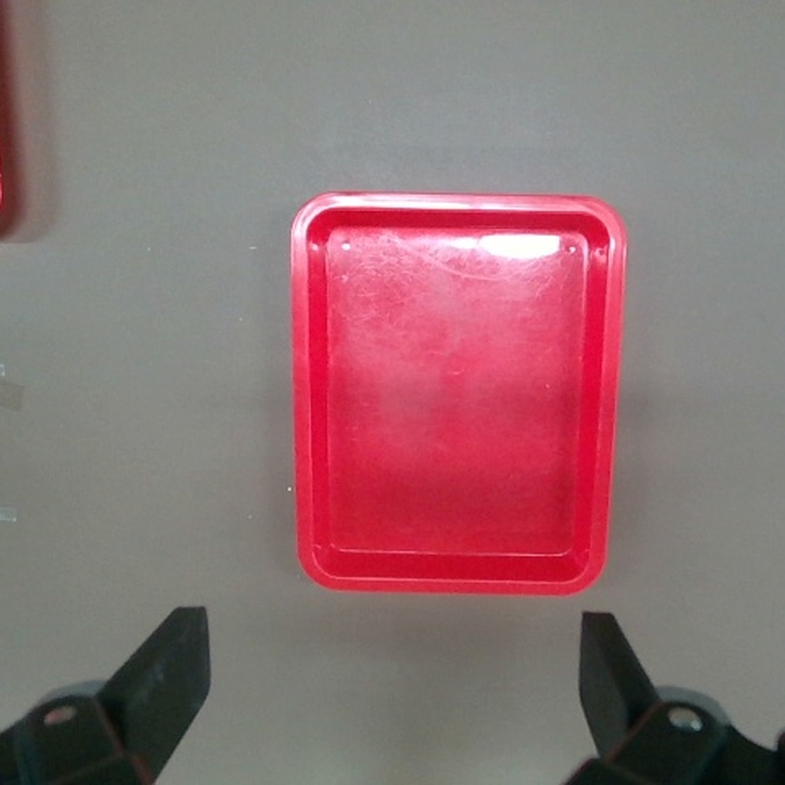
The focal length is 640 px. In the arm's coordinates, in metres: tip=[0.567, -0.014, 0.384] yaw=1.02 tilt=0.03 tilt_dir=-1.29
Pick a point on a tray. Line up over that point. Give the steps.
Tray: at (458, 409)
Spot straight below the gripper: (435, 401)
Offset right in the image ≈ 0.020 m
Offset up in the image ≈ -0.006 m
Image right, in the arm's axes = (cos(yaw), sin(yaw)) = (cos(1.02), sin(1.02)) = (0.523, 0.852)
Image up, in the arm's axes = (-sin(yaw), cos(yaw)) = (-0.852, 0.523)
Move = offset right × image right + offset up × image up = 0.020 × (0.523, 0.852) + (-0.006) × (-0.852, 0.523) = (0.016, 0.014) m
Goal = tip + move = (0.567, -0.014) + (0.016, 0.014) = (0.583, 0.000) m
Distance to move = √(0.016² + 0.014²) = 0.021 m
Lined up before moving (within 0.02 m)? 0.021 ≥ 0.02, so no
